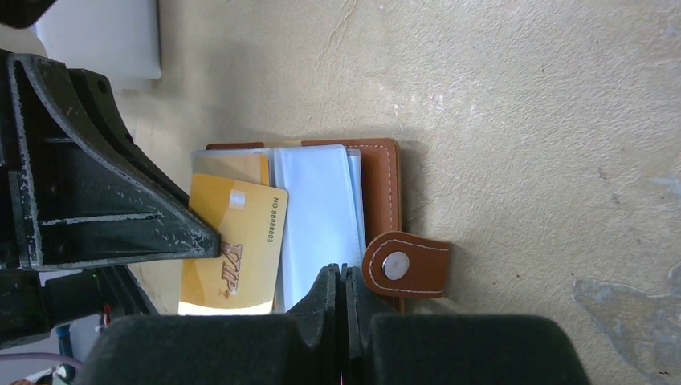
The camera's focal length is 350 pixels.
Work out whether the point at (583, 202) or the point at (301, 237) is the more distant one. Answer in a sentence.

Comparing how far the point at (583, 202) and the point at (301, 237) are from the camera, the farther is the point at (301, 237).

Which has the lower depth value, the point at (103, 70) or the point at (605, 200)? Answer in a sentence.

Of the point at (103, 70) and the point at (605, 200), the lower depth value goes to the point at (605, 200).

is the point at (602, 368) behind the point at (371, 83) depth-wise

No.

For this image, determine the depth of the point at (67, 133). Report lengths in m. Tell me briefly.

The point at (67, 133) is at a depth of 0.160 m.

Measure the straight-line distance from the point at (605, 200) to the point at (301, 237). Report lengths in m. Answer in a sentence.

The distance of the point at (605, 200) from the point at (301, 237) is about 0.123 m.

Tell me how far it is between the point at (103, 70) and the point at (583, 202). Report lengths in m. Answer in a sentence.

The segment joining the point at (103, 70) and the point at (583, 202) has a length of 0.320 m.

